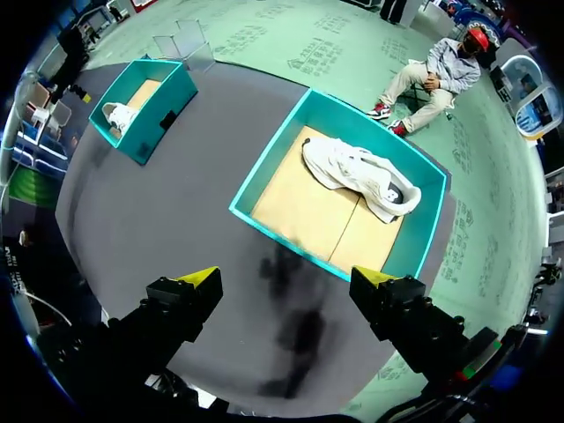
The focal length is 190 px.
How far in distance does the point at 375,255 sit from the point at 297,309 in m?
0.233

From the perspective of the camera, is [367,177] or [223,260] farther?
[223,260]

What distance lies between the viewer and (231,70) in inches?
57.16

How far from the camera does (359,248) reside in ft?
1.358

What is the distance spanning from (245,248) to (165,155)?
0.361m

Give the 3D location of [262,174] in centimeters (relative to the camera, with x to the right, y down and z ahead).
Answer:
(-4.5, -5.3, 35.1)

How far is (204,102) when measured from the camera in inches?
19.21

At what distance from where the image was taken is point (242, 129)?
1.546 feet

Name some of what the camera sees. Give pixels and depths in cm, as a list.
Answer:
- shoe [357, 176]: 34.8 cm
- shoebox [269, 150]: 30.9 cm

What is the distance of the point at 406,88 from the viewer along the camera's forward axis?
1.084 metres

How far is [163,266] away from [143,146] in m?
0.344

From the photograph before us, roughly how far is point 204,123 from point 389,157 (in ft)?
1.654

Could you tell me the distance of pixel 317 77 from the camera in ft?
4.729

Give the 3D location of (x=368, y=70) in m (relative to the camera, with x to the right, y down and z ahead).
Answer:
(0.895, -1.432, 1.496)

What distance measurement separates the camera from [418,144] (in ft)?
4.413

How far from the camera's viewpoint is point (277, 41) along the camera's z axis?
1.555 meters

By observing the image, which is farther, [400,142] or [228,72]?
[228,72]
